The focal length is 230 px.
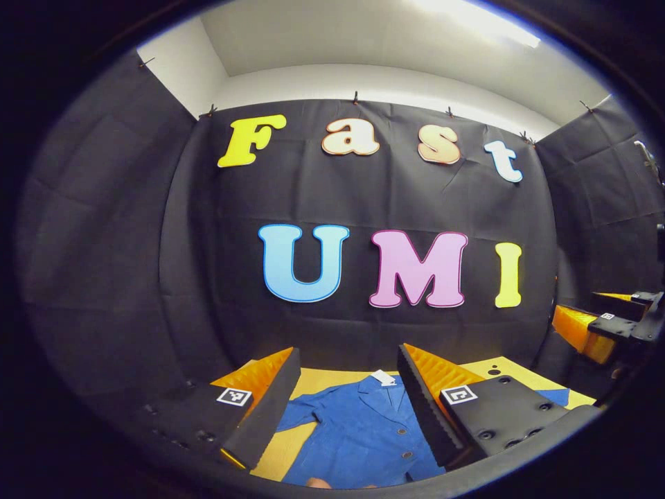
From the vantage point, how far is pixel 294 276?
805mm

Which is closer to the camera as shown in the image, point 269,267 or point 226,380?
point 226,380

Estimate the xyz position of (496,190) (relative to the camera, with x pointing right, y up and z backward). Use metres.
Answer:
(0.721, 0.303, -0.755)

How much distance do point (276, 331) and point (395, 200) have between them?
2.428 ft

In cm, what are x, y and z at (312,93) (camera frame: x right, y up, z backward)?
(-14.1, 106.3, -101.1)

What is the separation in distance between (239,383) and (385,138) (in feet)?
3.39

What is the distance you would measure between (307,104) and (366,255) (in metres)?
0.94

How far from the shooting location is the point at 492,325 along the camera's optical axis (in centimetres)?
68.5

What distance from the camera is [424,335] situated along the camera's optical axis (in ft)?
2.45

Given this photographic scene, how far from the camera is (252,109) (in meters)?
0.94

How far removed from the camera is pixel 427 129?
2.826 feet

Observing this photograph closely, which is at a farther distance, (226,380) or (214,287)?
(214,287)

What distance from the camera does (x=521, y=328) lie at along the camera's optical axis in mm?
646

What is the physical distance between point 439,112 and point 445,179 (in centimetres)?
52.9

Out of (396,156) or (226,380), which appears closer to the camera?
(226,380)

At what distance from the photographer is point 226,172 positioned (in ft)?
2.86

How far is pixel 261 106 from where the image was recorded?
94.8 centimetres

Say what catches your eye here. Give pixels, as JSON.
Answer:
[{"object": "blue buttoned jacket", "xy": [353, 433]}, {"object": "yellow wooden table", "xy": [519, 371]}]
